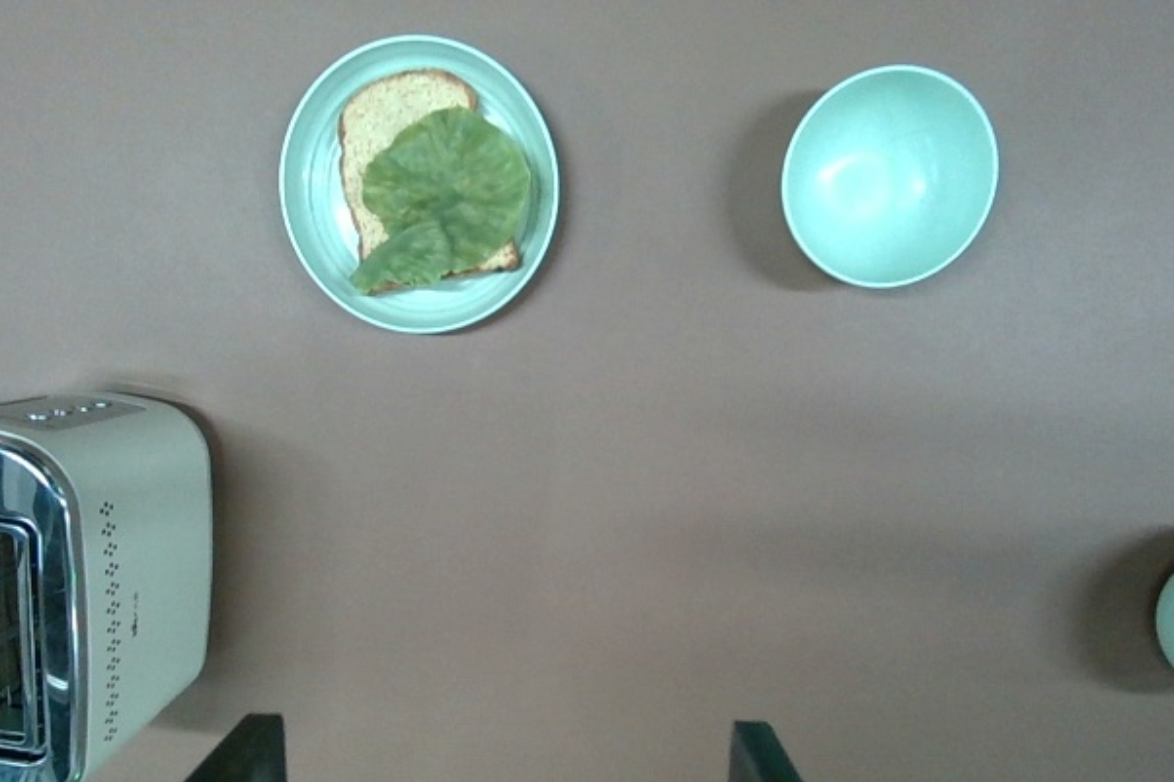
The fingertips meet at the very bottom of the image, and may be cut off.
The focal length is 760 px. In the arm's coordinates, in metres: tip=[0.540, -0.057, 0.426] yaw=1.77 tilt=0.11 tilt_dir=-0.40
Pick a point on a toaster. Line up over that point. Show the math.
Toaster: at (67, 502)
Where the gripper would land: (578, 455)
Error right in the image ≈ -0.293 m
Error up in the image ≈ 0.002 m
Image right, in the arm's axes = (cos(yaw), sin(yaw)) = (cos(1.77), sin(1.77)) = (-0.198, 0.980)
Image up, in the arm's axes = (-sin(yaw), cos(yaw)) = (-0.980, -0.198)
Move = error right * image right + error up * image up = -0.293 * (-0.198, 0.980) + 0.002 * (-0.980, -0.198) = (0.056, -0.288) m
New position = tip + move = (0.540, -0.057) + (0.056, -0.288) = (0.596, -0.345) m
Length of the move = sqrt(0.056^2 + (-0.288)^2) = 0.293 m
Already lined up (within 0.02 m)? 0.293 >= 0.02, so no
